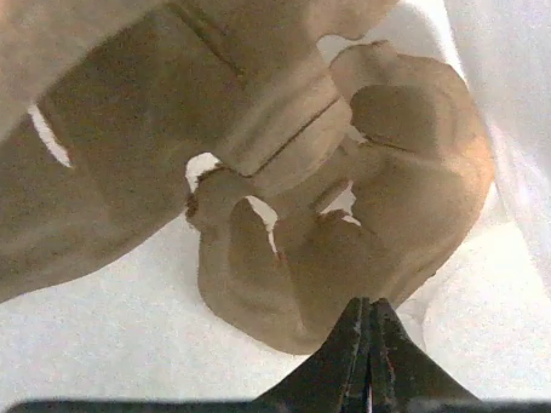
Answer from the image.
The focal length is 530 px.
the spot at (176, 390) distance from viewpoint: 29.8 centimeters
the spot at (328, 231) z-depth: 19.7 centimeters
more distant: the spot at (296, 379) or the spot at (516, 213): the spot at (516, 213)
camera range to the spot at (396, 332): 10.8 centimeters
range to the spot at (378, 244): 19.3 centimeters
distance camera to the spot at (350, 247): 19.5 centimeters
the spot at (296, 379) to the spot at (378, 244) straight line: 11.3 centimeters
